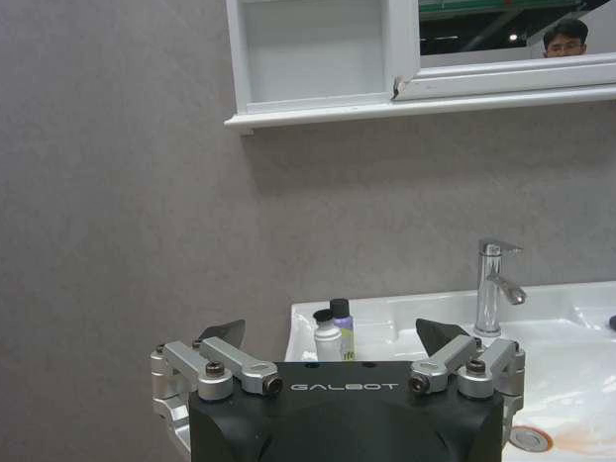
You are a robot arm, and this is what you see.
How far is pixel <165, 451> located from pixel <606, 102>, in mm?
about 1236 millimeters
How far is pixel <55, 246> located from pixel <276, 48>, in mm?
about 635 millimeters
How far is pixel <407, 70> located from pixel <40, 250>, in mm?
about 846 millimeters
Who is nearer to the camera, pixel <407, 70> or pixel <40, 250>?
pixel <407, 70>
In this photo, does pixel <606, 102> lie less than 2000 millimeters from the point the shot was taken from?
yes
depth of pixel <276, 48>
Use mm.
about 772 millimeters
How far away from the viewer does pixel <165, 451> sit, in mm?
about 920 millimeters
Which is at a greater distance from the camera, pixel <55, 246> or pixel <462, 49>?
pixel <55, 246>
